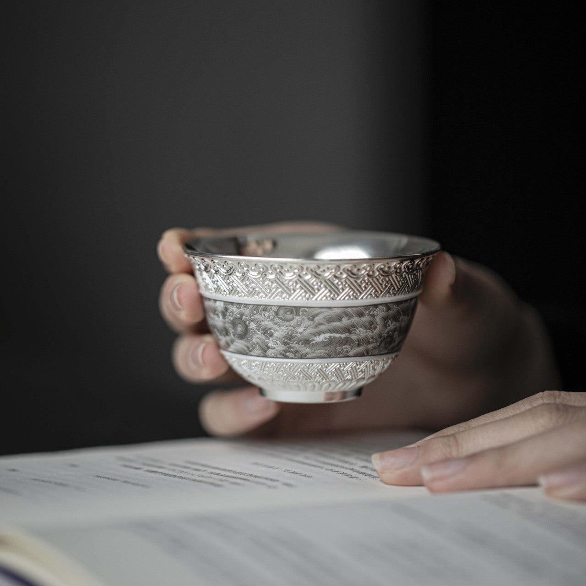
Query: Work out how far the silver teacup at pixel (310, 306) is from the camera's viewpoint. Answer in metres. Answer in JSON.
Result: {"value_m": 0.272}
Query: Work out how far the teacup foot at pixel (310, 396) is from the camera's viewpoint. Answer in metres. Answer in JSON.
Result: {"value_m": 0.288}
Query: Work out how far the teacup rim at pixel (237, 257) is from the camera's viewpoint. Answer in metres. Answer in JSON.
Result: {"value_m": 0.270}
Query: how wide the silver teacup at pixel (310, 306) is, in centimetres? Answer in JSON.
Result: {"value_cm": 5.9}
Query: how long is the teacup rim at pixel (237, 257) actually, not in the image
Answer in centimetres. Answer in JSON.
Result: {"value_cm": 7.1}
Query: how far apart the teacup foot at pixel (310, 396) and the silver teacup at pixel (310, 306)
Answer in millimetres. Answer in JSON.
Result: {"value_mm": 31}
